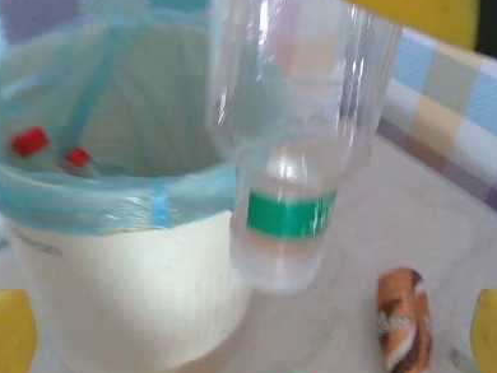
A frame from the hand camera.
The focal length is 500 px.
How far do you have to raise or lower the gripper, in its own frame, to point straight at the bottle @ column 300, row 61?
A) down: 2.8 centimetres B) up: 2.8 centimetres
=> B
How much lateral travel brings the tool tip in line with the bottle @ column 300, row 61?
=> right: 1.3 centimetres
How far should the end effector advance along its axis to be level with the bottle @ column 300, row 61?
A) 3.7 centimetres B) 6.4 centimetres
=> B
